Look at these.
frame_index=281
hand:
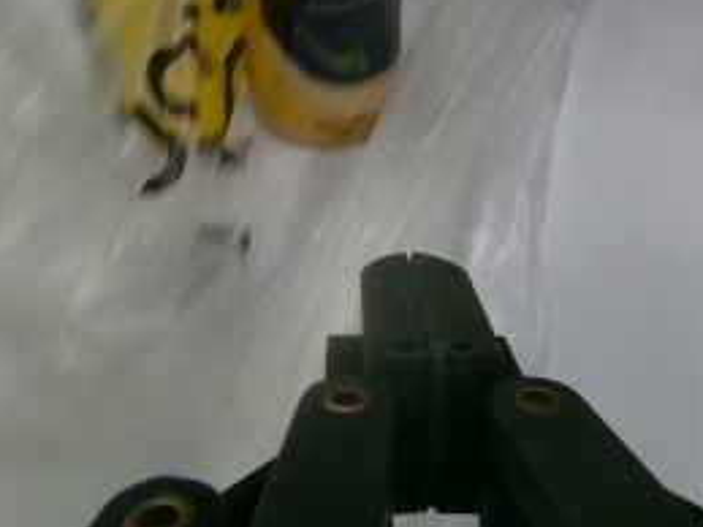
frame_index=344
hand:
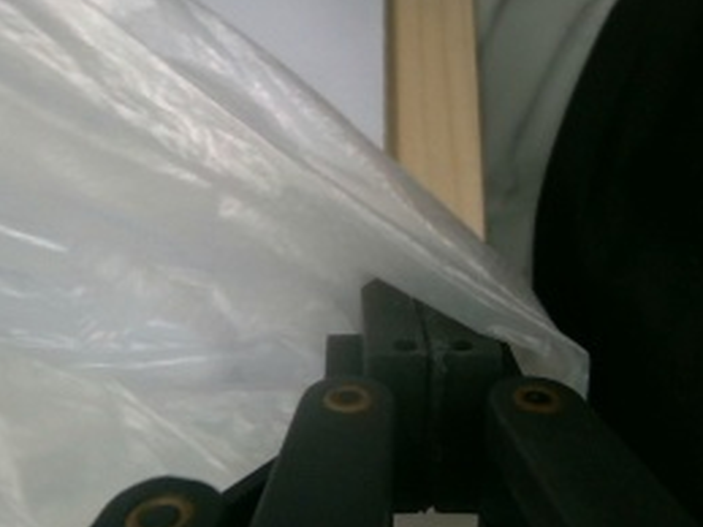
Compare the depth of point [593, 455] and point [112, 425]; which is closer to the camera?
point [593, 455]

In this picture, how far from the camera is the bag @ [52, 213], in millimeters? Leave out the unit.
116

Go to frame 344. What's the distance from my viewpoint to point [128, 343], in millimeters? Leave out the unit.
120

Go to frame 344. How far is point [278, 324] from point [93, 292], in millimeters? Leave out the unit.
38

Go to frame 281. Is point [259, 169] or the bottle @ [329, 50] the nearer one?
bottle @ [329, 50]

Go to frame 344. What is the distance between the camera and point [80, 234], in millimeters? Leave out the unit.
117

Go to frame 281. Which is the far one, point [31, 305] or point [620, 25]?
point [620, 25]

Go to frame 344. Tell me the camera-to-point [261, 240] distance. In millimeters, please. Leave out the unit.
116

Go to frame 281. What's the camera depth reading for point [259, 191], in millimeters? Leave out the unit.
213

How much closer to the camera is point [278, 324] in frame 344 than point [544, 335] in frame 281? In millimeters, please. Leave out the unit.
74

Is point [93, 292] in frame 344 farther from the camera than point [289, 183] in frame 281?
no

